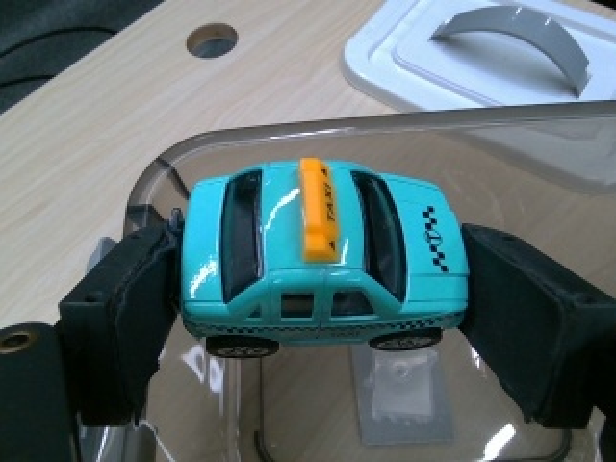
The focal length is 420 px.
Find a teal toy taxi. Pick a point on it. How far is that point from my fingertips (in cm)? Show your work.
Where the fingertips would meet: pixel (321, 255), depth ~ 11.2 cm
Teal toy taxi: pixel (324, 260), depth ~ 7.9 cm
Forward = object depth - fingertip depth = 7.9 - 11.2 = -3.3 cm
Right of the fingertips ~ -0.2 cm
Down from the fingertips ~ -0.1 cm
Straight-line distance = sqrt(forward**2 + right**2 + down**2) = sqrt((-3.3)**2 + (-0.2)**2 + (-0.1)**2) = 3.3 cm
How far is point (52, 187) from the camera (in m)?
0.327
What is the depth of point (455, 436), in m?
0.230
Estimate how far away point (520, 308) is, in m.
0.075
